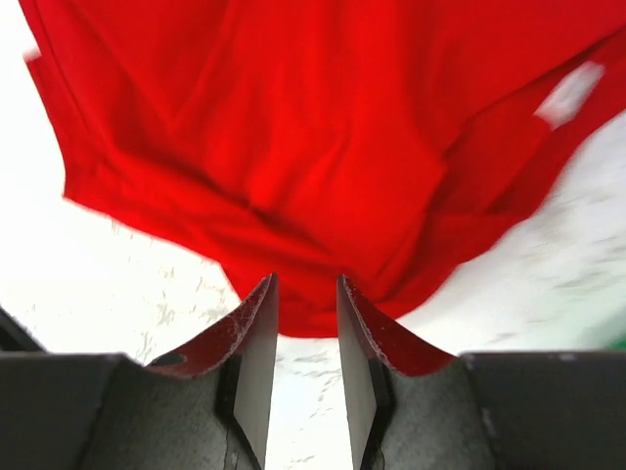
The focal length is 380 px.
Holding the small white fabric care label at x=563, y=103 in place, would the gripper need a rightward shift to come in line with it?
yes
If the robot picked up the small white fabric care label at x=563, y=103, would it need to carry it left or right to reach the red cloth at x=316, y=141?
left
